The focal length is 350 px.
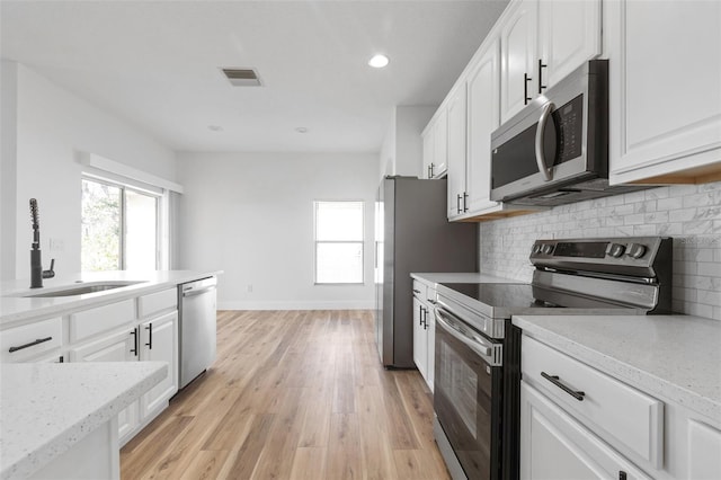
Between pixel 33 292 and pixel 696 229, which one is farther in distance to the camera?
pixel 33 292

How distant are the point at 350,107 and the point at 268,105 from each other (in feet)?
3.01

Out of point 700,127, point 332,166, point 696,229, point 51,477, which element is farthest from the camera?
point 332,166

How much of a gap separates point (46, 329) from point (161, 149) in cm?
473

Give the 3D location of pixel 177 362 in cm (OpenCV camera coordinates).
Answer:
(-130, 87, 252)

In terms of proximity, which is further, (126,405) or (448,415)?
(448,415)

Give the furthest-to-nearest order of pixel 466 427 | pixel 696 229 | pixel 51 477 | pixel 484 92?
pixel 484 92 → pixel 466 427 → pixel 696 229 → pixel 51 477

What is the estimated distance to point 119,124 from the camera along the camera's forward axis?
4.47 metres

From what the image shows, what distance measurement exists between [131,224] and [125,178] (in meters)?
0.71

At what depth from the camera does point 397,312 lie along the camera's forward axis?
10.2 feet

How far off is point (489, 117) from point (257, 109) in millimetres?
2893

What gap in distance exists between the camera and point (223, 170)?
5910 millimetres

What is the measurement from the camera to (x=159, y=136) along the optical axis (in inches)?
203

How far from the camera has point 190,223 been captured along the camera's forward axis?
5879mm

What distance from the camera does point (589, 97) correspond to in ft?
3.94

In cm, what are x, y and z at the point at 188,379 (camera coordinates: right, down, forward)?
(-129, 104, 266)

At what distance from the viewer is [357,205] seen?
6.01 m

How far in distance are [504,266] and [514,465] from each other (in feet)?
5.23

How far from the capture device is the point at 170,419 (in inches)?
88.7

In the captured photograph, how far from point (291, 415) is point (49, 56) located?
3480 millimetres

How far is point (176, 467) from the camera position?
5.83 ft

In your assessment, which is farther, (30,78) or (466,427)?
(30,78)

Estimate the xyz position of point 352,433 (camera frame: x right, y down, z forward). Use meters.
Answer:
(-0.05, 1.14, 2.09)
